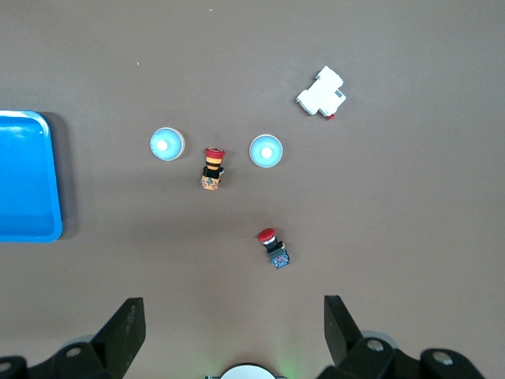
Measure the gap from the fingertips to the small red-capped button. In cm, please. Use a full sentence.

Measured from the fingertips, the small red-capped button is 44.0 centimeters away.

